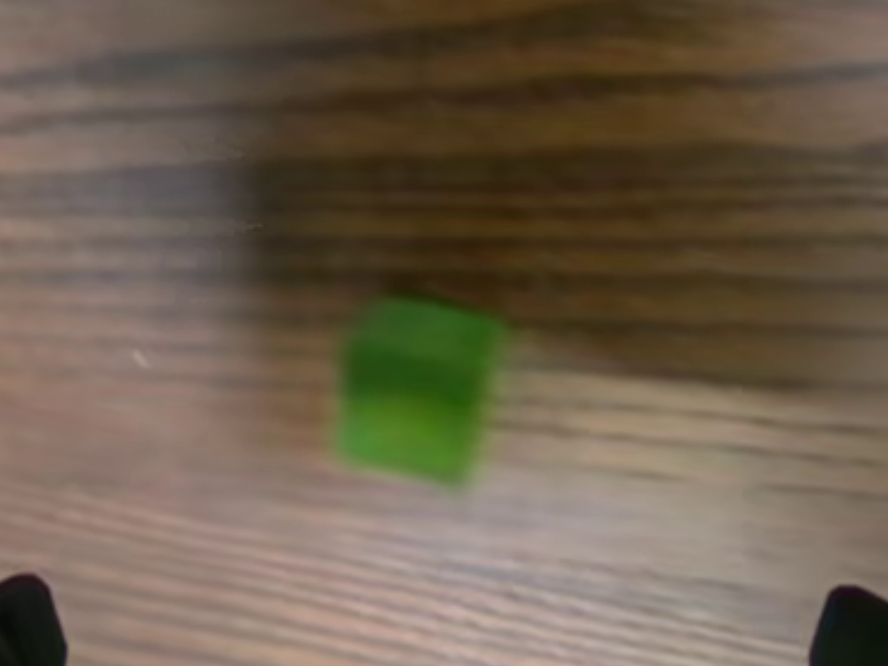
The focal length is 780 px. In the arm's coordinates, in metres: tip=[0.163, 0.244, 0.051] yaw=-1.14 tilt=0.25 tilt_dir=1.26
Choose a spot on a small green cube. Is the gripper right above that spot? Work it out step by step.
Small green cube: at (418, 390)
Spot straight below the gripper: (501, 426)
Offset right in the image ≈ -0.012 m
Offset up in the image ≈ 0.014 m
Image right, in the arm's axes = (cos(yaw), sin(yaw)) = (cos(-1.14), sin(-1.14)) = (0.418, -0.909)
Image up, in the arm's axes = (-sin(yaw), cos(yaw)) = (0.909, 0.418)
Move = offset right × image right + offset up × image up = -0.012 × (0.418, -0.909) + 0.014 × (0.909, 0.418) = (0.008, 0.017) m
Target = tip + move = (0.163, 0.244) + (0.008, 0.017) = (0.171, 0.261) m
Length of the move = √(0.008² + 0.017²) = 0.019 m
Lined up (within 0.02 m)? 0.019 < 0.02, so yes
